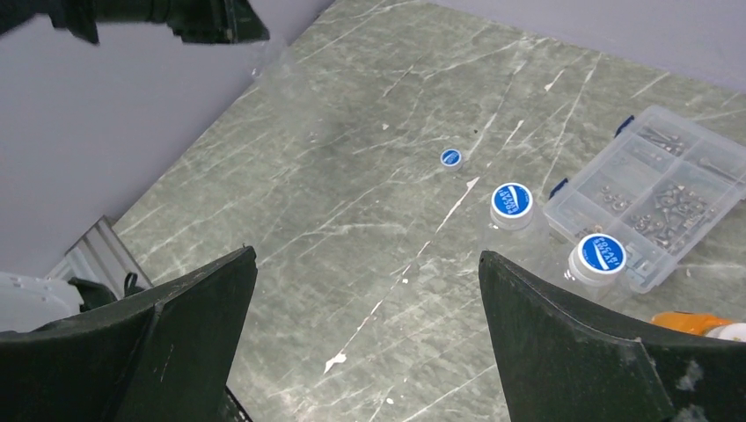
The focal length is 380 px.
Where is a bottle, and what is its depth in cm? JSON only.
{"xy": [514, 224], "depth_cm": 28.4}
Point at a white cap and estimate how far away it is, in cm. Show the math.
Location: (596, 259)
Opposite edges: (579, 281), (615, 239)
Size in pixels = √((615 − 579)² + (281 − 239)²) = 55 px
True size ≈ 3.7 cm
Distance from the camera = focal length × true size ÷ size in pixels = 380 × 3.7 ÷ 55 = 25.6 cm
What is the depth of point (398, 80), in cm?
65.9
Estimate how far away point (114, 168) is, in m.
0.686
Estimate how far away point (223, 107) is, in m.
0.780
